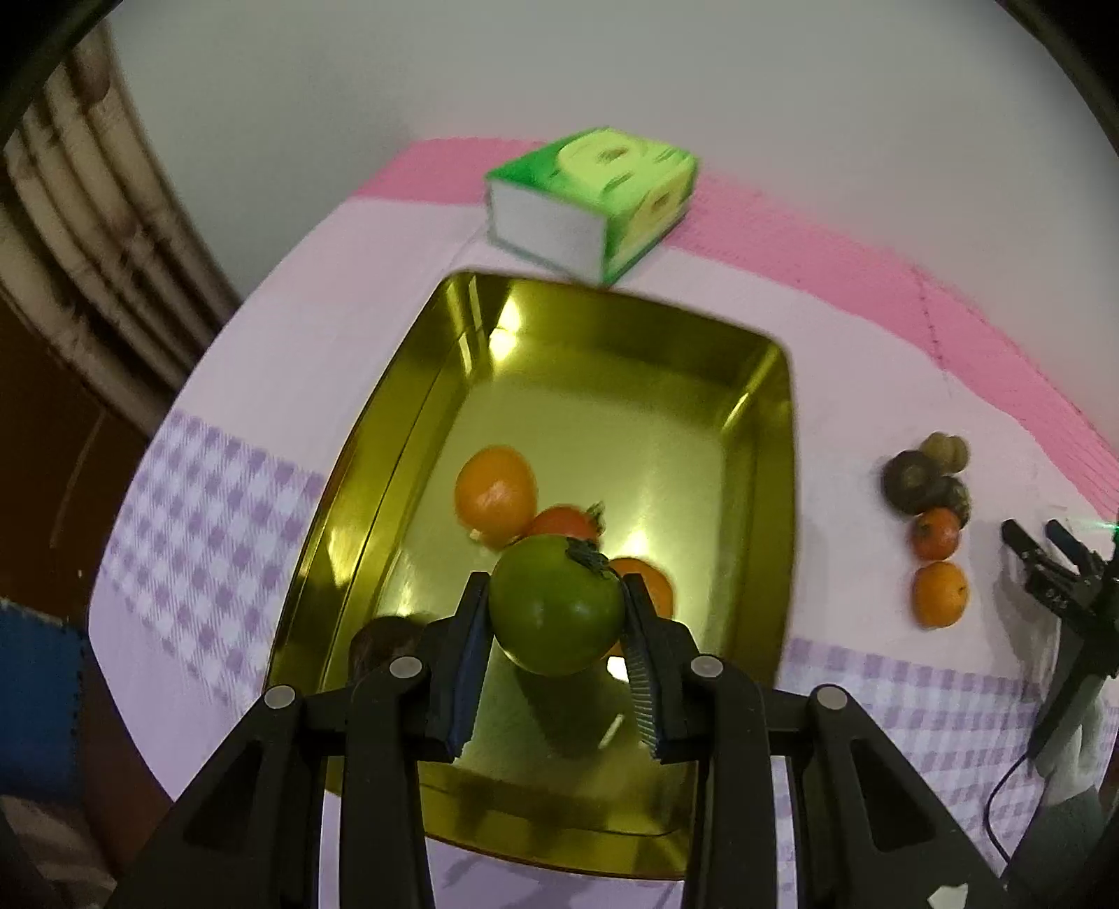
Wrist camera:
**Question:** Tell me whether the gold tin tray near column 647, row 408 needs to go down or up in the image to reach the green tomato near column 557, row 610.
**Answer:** down

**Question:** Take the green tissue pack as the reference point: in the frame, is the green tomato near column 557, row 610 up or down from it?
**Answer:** down

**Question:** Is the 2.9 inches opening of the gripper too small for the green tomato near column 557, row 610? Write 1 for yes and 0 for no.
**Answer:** 0

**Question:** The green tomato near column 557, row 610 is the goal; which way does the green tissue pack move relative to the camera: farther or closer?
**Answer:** closer

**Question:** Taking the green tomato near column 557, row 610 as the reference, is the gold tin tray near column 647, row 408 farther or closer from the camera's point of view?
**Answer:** farther

